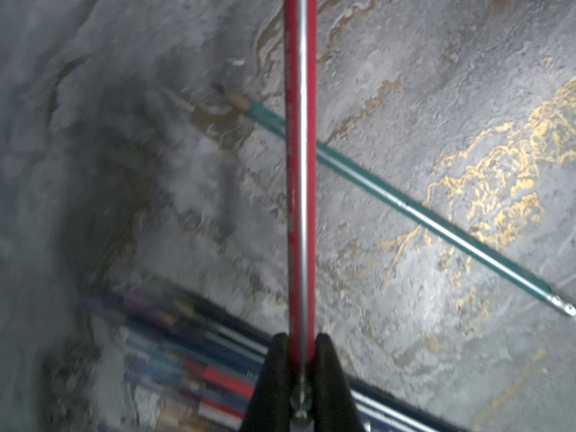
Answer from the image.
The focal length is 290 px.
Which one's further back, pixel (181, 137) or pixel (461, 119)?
pixel (181, 137)

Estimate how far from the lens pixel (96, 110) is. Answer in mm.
145

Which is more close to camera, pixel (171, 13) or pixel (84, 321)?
pixel (171, 13)

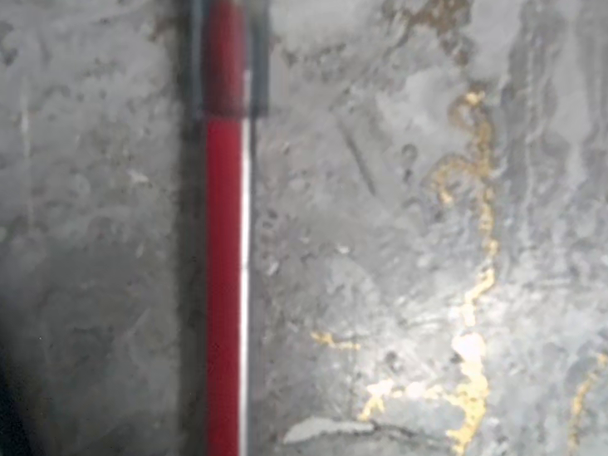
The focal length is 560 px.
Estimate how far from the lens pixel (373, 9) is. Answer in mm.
83

